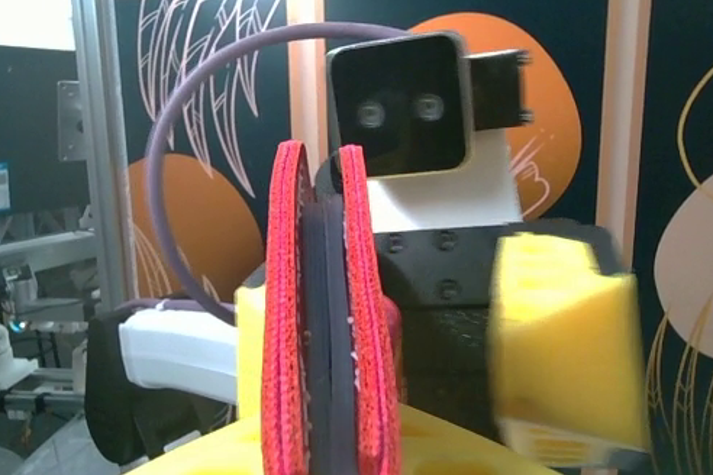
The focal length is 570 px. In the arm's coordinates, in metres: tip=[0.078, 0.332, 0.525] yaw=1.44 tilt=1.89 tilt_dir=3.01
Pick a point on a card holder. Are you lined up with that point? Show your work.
Card holder: at (323, 351)
Where the gripper would land if lowered vertically: (332, 437)
Offset right in the image ~ -0.001 m
Offset up in the image ~ -0.009 m (measured parallel to the ground, though from here the point appears above the landing spot)
Image right, in the arm's axes = (cos(yaw), sin(yaw)) = (cos(1.44), sin(1.44)) = (0.130, 0.991)
Image up, in the arm's axes = (-sin(yaw), cos(yaw)) = (-0.991, 0.130)
Move = offset right * image right + offset up * image up = -0.001 * (0.130, 0.991) + (-0.009) * (-0.991, 0.130) = (0.009, -0.002) m
Goal = tip + move = (0.078, 0.332) + (0.009, -0.002) = (0.087, 0.330) m
Distance to move = sqrt(0.009**2 + (-0.002)**2) = 0.009 m
Lined up (within 0.02 m)? 0.009 < 0.02, so yes
